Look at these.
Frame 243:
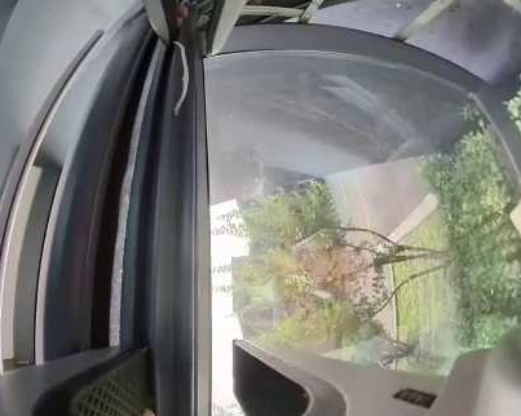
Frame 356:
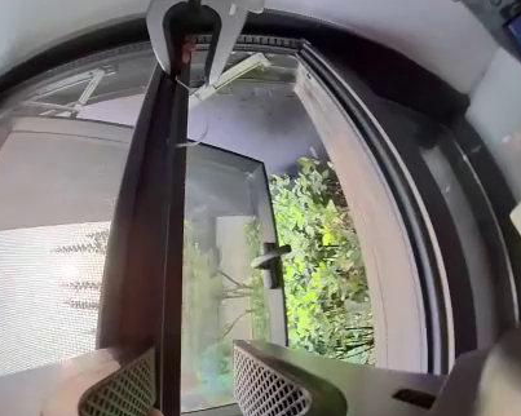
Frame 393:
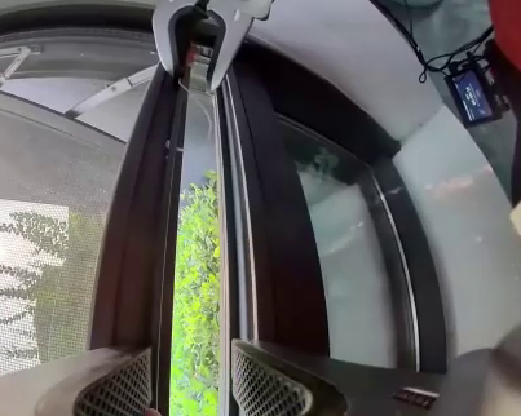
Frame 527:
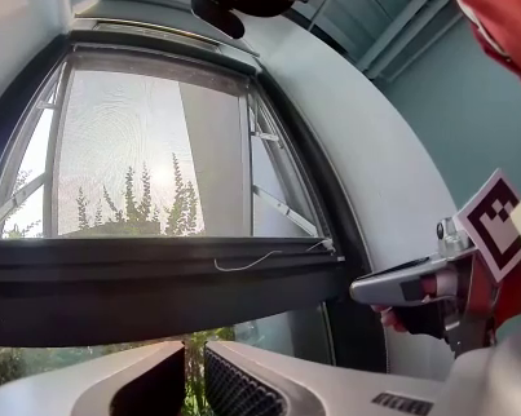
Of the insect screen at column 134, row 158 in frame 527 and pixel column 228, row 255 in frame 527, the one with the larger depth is the insect screen at column 134, row 158 in frame 527.
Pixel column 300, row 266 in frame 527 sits 37.4 centimetres from the camera.
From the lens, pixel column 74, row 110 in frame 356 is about 33.5 centimetres away.
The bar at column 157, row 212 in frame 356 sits 10.8 centimetres from the camera.
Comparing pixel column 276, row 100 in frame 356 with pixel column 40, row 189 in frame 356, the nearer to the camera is pixel column 40, row 189 in frame 356.
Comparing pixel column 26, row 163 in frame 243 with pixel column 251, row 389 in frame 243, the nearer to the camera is pixel column 251, row 389 in frame 243.
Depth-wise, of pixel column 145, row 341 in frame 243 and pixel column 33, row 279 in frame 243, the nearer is pixel column 145, row 341 in frame 243.
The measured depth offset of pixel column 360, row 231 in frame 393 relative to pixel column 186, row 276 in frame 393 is 21.4 centimetres.
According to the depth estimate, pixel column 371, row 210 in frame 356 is 27.8 centimetres from the camera.
